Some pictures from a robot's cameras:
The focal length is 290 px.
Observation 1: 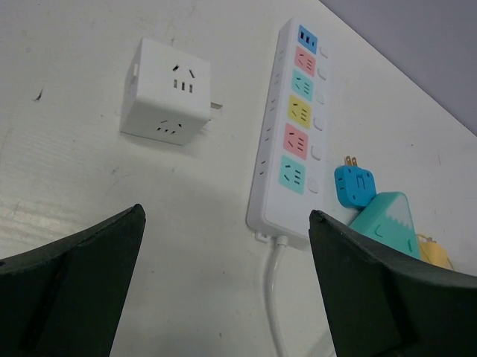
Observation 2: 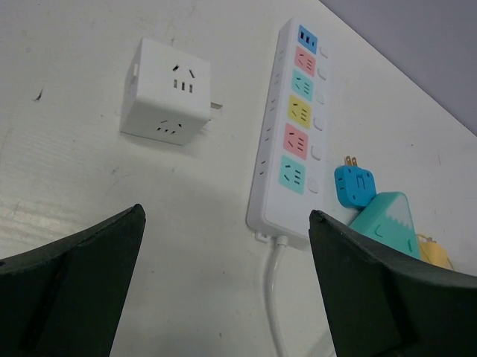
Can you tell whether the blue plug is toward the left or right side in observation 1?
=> Right
